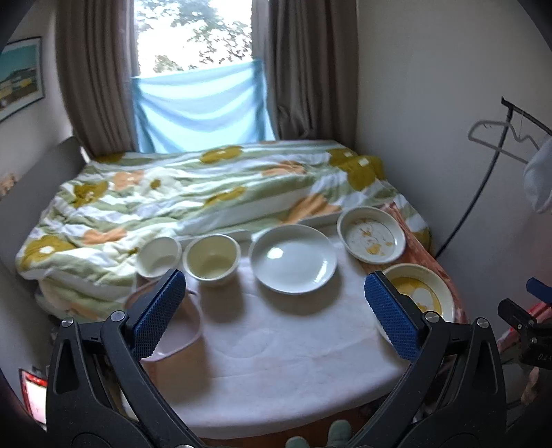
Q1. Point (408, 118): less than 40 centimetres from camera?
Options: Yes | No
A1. No

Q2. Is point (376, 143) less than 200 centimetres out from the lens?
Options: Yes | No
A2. Yes

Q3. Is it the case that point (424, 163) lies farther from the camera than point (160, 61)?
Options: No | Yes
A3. No

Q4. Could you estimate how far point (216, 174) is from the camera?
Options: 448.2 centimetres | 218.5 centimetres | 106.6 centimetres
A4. 106.6 centimetres

